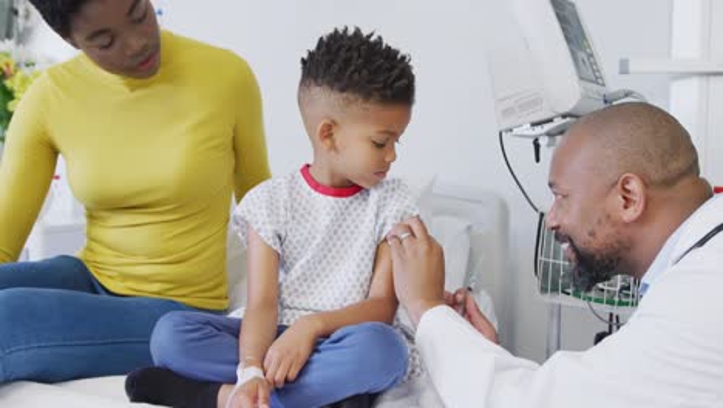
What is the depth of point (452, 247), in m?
1.907
